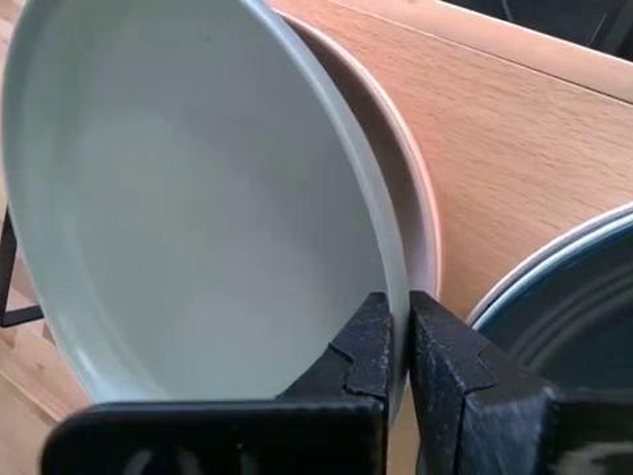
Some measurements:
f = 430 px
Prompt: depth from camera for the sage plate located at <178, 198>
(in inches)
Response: 6.0

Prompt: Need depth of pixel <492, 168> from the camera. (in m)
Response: 0.145

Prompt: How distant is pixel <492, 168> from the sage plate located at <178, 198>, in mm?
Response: 110

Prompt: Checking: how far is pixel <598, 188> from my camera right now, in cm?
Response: 13.1

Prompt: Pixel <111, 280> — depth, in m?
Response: 0.182

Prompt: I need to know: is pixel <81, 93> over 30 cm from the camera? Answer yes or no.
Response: no

